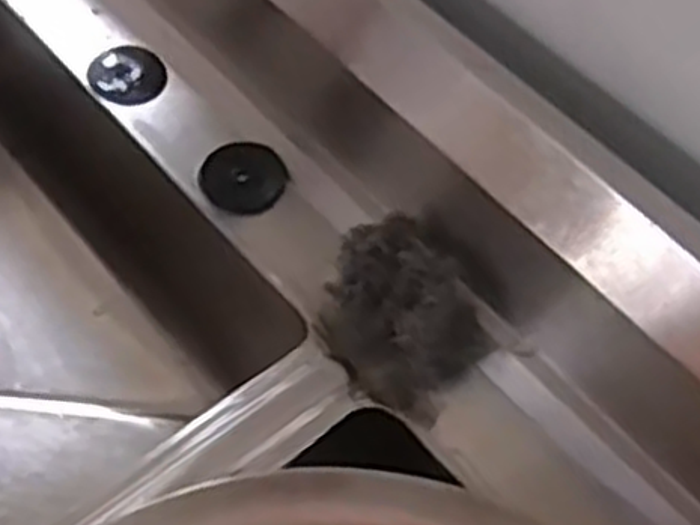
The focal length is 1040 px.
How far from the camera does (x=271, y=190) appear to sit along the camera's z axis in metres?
0.659

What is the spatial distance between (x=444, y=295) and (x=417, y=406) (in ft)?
0.216

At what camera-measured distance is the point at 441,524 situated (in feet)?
1.718

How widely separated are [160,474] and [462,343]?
0.587 ft

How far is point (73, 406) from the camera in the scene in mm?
773

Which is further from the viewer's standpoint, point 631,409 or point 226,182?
point 631,409

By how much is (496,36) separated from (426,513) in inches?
12.00

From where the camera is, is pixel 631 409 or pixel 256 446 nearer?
pixel 256 446

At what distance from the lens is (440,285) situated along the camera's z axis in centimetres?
57.4

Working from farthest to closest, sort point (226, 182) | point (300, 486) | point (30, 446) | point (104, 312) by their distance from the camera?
1. point (104, 312)
2. point (30, 446)
3. point (226, 182)
4. point (300, 486)

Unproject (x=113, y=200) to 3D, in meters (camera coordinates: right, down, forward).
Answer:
(-0.215, -0.056, 0.942)

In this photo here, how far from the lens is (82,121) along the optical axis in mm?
913

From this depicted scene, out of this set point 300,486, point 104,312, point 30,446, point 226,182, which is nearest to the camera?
point 300,486

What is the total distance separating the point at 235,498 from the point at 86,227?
0.489 m

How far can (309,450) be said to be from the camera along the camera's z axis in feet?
1.863

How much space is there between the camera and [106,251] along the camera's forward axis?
0.954 metres

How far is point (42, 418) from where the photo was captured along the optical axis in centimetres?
76.5

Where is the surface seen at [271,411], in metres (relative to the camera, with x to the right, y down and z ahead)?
(-0.043, 0.082, 0.573)

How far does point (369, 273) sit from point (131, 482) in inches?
6.77

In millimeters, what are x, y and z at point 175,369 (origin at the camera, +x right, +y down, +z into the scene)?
(-135, 82, 800)

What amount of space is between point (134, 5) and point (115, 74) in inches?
2.59

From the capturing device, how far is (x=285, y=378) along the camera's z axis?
58.3 centimetres
